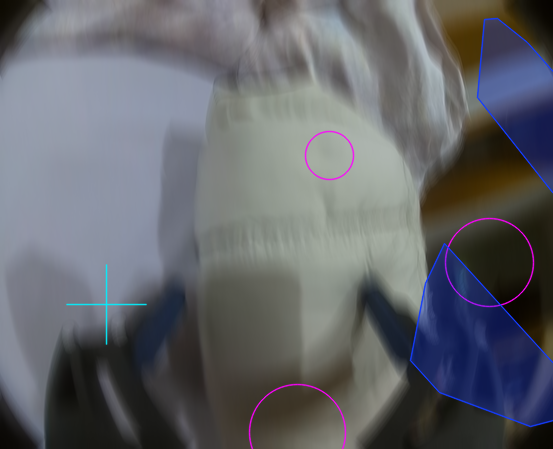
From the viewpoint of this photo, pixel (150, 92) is 5.3 inches away.
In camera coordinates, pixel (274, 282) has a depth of 3.5 inches.
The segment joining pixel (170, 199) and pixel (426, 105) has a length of 15.5 inches.
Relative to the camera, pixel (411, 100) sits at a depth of 9.7 inches.
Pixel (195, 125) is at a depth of 6.1 inches.
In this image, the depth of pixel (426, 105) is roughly 9.8 inches.
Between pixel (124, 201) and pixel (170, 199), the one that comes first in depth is pixel (124, 201).
